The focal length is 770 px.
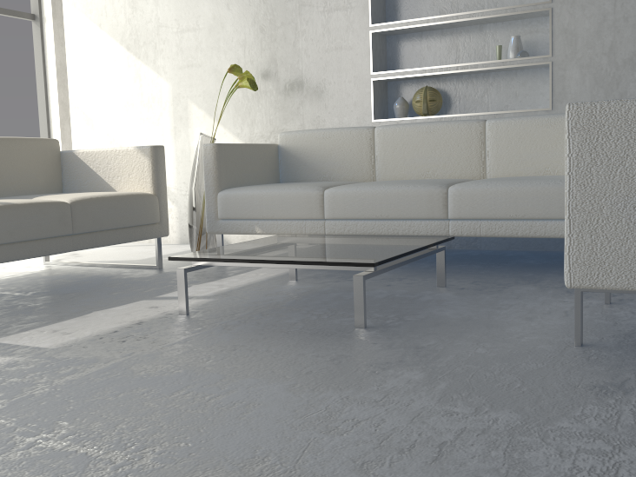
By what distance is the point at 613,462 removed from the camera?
3.96ft

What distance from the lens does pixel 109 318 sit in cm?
248

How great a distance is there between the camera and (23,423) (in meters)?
1.46

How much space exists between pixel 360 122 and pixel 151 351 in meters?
2.50

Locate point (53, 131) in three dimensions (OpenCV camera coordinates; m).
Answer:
(-2.18, -0.88, 6.27)

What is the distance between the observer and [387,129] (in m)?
3.92

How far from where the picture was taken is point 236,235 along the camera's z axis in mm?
4673

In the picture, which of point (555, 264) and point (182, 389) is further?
point (555, 264)

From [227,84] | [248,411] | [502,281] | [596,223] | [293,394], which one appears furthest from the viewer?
[227,84]

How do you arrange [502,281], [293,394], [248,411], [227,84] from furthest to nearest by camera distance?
[227,84]
[502,281]
[293,394]
[248,411]

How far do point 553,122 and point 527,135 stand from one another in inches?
5.0

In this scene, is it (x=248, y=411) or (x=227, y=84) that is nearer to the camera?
(x=248, y=411)

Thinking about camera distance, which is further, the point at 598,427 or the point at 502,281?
the point at 502,281

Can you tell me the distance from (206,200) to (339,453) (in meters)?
2.60

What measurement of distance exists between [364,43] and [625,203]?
2.62 metres

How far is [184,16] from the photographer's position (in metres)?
4.68

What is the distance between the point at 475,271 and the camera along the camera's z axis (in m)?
3.26

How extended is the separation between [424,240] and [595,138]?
3.32ft

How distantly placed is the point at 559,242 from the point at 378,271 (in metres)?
1.83

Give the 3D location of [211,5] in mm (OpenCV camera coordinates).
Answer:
(-635, -1386, 4585)

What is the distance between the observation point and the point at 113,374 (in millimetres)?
1801

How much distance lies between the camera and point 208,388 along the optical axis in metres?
1.66

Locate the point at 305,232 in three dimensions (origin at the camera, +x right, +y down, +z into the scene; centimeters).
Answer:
(-6, -3, 352)
